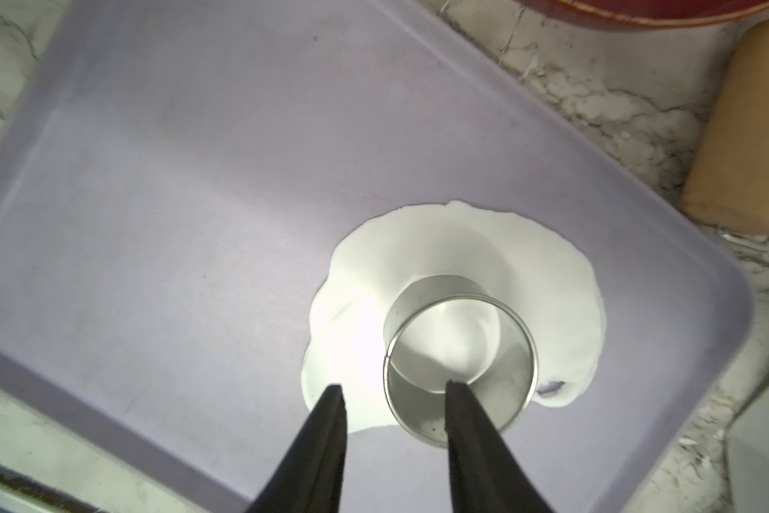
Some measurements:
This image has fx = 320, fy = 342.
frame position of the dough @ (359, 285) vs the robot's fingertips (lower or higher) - higher
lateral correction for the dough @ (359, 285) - left
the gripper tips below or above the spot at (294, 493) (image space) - above
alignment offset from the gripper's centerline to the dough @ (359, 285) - 2 cm to the left / 2 cm down
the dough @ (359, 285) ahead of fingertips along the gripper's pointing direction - 8 cm
